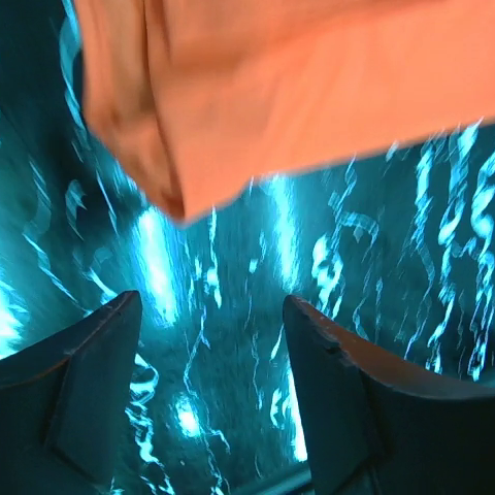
what's the forward distance to the orange cloth at x=211, y=95 from the fingertips along the gripper's axis -> 11.7 cm
